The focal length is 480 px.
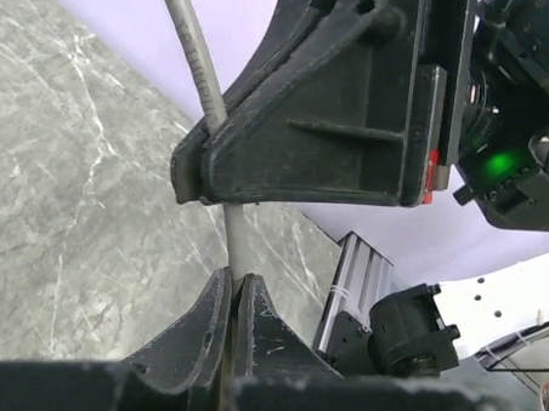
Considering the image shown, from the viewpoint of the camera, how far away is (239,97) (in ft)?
0.464

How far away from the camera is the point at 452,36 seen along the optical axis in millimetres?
164

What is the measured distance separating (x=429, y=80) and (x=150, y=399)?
0.145 metres

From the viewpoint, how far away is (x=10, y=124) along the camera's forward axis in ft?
1.570

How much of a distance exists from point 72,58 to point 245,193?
586 mm

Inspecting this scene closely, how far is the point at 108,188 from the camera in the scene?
1.662 ft

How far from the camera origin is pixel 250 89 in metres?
0.144

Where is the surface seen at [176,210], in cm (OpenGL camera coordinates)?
(-11.4, -0.6, -55.2)

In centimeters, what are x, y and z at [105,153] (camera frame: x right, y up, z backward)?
(-19.4, 5.9, -54.0)

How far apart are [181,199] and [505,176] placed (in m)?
0.198

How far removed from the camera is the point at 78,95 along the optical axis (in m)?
0.577

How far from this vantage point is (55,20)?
65.1 centimetres

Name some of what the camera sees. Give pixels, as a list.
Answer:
- thin grey cable (192, 50)

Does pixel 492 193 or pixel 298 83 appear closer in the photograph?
pixel 298 83

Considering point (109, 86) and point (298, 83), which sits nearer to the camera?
point (298, 83)

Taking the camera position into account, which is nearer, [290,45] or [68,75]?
[290,45]

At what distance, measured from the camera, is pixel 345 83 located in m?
0.149

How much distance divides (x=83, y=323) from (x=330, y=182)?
314mm
